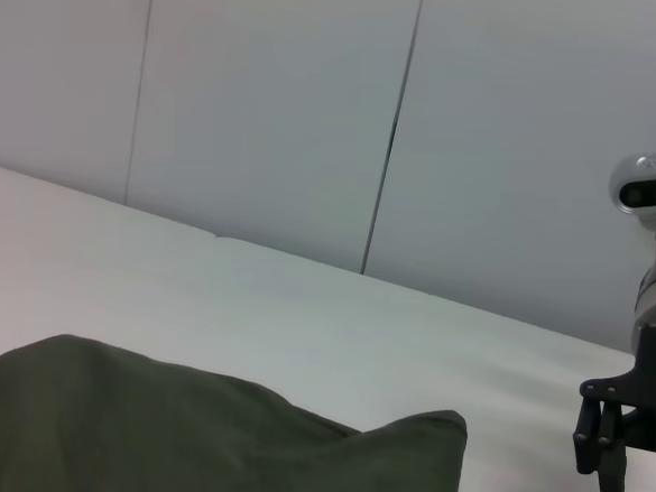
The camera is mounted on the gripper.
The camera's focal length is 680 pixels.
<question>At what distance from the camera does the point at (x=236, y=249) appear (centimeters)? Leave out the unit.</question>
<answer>88.8</answer>
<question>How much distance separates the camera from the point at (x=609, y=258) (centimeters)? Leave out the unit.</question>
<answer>81.4</answer>
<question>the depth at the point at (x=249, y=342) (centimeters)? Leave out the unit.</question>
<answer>58.0</answer>
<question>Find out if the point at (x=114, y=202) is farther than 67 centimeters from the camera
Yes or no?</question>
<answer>yes</answer>
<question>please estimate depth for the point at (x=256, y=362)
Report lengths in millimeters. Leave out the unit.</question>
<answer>543</answer>
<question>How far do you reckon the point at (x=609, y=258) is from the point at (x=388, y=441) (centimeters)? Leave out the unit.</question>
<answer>55.0</answer>
